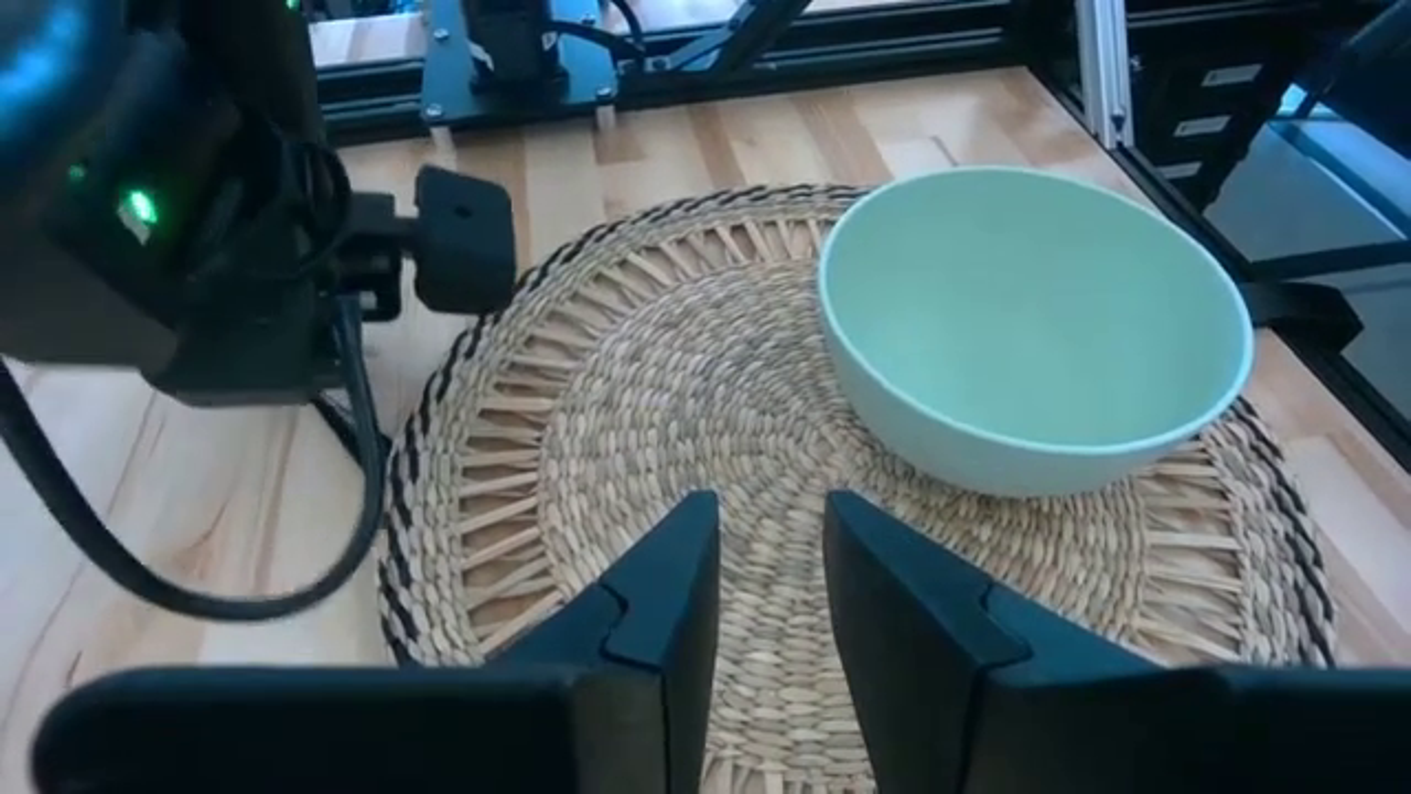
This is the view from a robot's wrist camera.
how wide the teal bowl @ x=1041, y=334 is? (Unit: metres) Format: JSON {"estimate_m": 0.143}
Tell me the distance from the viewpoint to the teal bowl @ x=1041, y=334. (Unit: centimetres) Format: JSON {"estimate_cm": 31.5}
